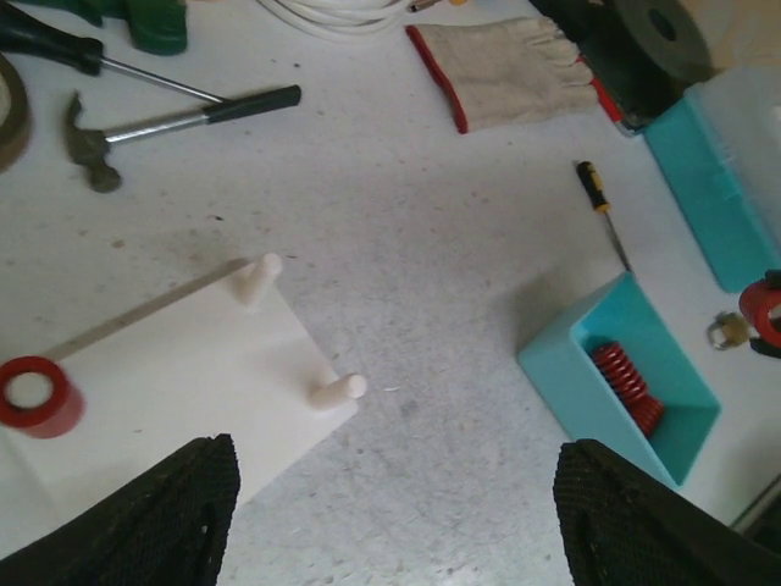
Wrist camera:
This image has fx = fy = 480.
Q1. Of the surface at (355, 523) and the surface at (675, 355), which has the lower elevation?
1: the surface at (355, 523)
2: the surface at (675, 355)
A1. 1

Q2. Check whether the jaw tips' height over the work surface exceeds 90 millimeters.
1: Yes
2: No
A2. 1

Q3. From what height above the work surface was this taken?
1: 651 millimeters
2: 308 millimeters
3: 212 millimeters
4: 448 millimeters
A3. 2

